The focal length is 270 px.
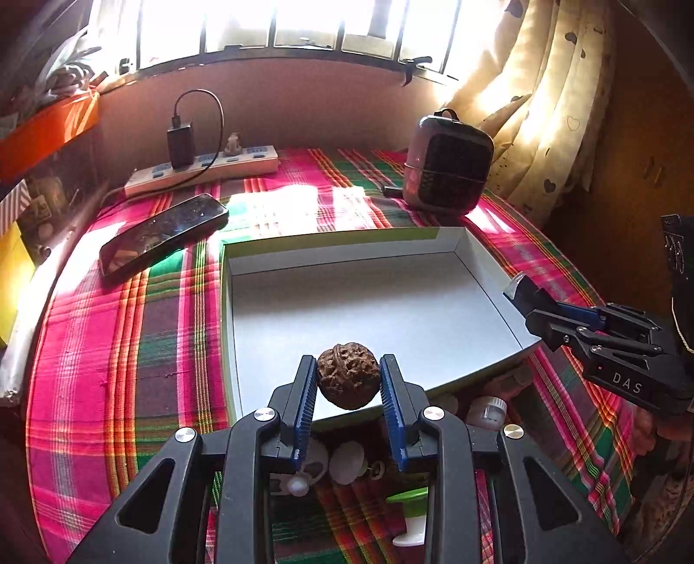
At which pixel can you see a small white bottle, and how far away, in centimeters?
[488, 412], 14.1 centimeters

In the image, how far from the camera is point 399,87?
46.5 cm

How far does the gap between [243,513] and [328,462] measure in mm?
96

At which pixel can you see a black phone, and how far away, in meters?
(161, 234), 0.230 meters

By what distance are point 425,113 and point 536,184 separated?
492mm

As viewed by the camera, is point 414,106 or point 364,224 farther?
point 414,106

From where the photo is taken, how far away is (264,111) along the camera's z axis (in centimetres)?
42.5

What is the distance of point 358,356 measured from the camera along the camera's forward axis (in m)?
0.114

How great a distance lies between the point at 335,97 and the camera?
449mm

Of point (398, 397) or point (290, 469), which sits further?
point (398, 397)

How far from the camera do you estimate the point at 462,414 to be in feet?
0.534

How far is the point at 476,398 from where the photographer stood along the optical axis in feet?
0.516

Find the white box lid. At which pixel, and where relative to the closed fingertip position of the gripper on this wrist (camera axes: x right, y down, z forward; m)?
[369,304], offset (0.018, -0.027, 0.087)

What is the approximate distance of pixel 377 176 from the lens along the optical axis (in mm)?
415

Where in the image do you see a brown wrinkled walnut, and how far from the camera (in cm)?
[348,375], 10.7 cm

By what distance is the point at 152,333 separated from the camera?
0.170 meters

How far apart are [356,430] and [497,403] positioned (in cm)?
9.3

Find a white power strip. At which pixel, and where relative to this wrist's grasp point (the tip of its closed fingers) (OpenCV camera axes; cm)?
(201, 162), offset (-22.5, -24.0, 20.4)

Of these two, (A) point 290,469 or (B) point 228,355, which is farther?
(B) point 228,355

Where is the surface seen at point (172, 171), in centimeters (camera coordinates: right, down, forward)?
(-26.7, -19.0, 31.3)

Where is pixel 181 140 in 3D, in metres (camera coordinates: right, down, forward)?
(-0.245, -0.229, 0.291)

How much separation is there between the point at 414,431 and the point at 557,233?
112.2 cm

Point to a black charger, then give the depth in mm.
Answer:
[181,145], 298 mm
